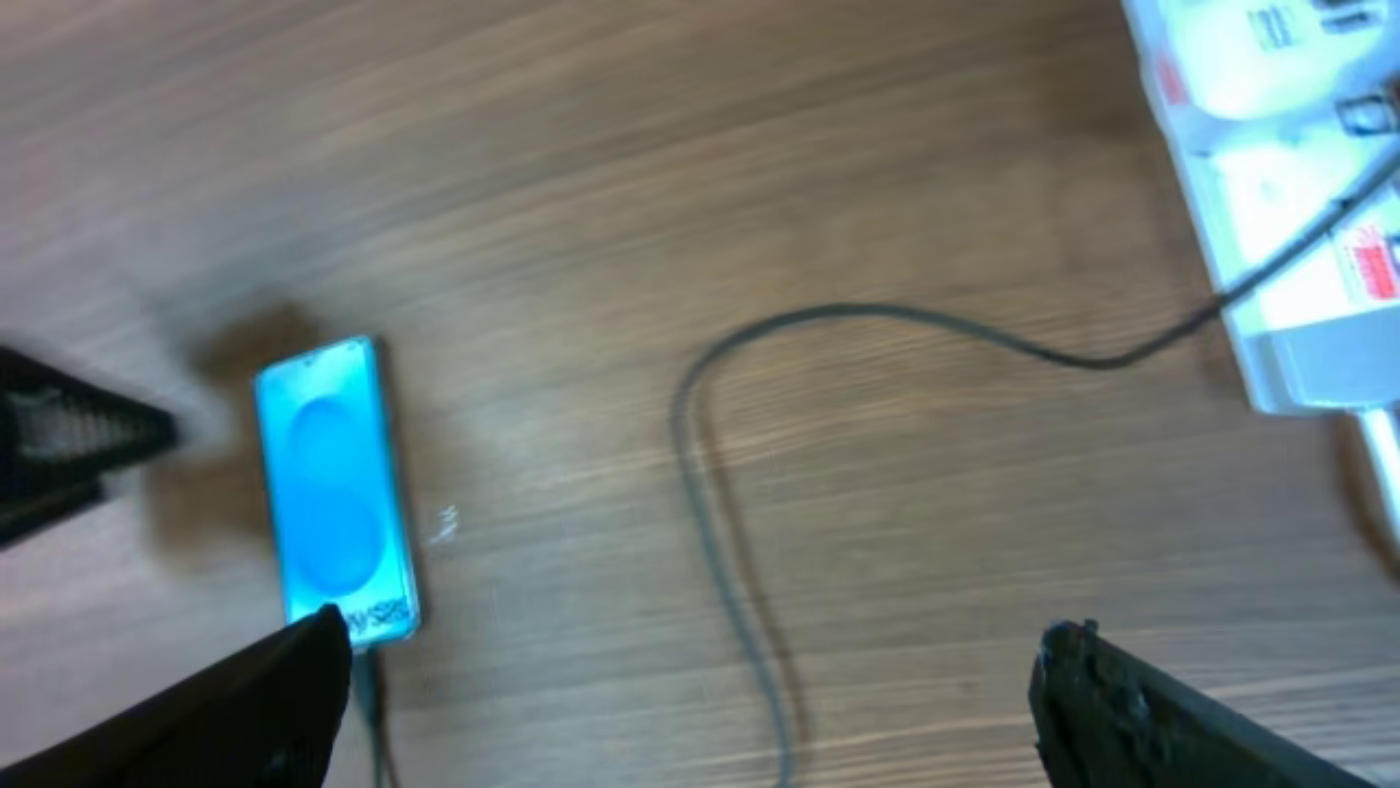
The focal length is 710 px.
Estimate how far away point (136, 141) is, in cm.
40.6
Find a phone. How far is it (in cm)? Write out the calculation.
Location: (318, 392)
Edge pixels: (313, 350), (358, 647)
Apparent size = sqrt((358 - 313)^2 + (647 - 350)^2) = 300 px
True size: about 14.4 cm
Depth = focal length * true size / apparent size = 710 * 14.4 / 300 = 34.1 cm
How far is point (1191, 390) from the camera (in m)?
0.276
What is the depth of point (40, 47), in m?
0.431
